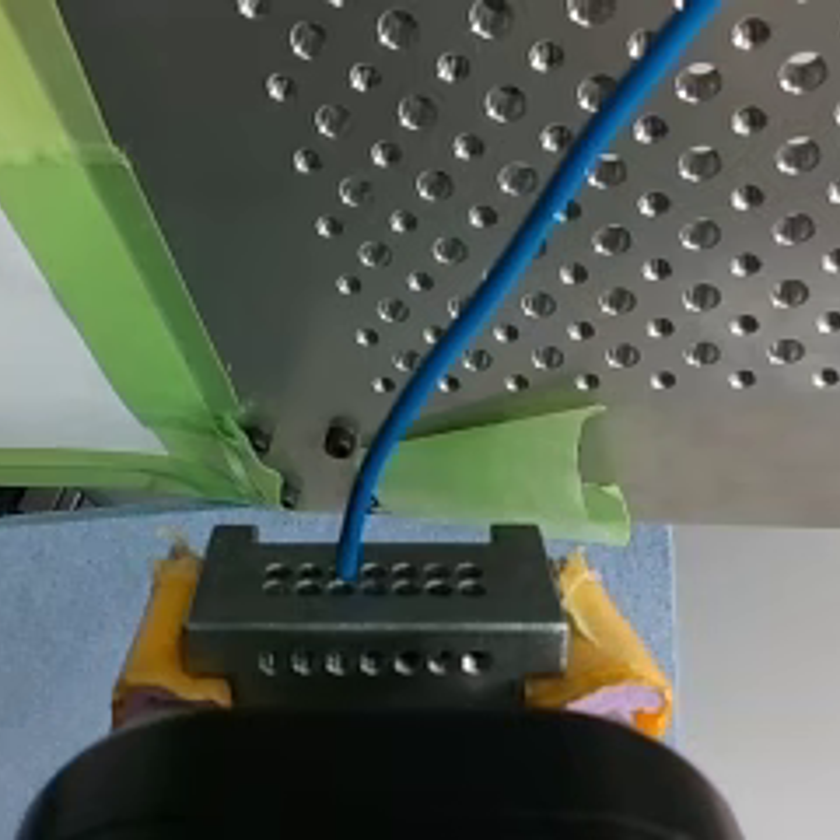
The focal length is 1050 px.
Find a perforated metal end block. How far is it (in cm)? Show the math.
Position in the image: (435, 635)
Endpoints: (190, 616), (561, 616)
Size in pixels = 561 - 190 = 371 px
True size ~ 3.9 cm
Distance from the camera = focal length * true size / size in pixels = 1050 * 3.9 / 371 = 11.0 cm
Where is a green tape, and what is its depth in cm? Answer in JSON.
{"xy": [495, 470], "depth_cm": 32.5}
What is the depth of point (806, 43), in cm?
20.9
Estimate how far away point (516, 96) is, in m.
0.234
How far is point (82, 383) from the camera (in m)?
0.353
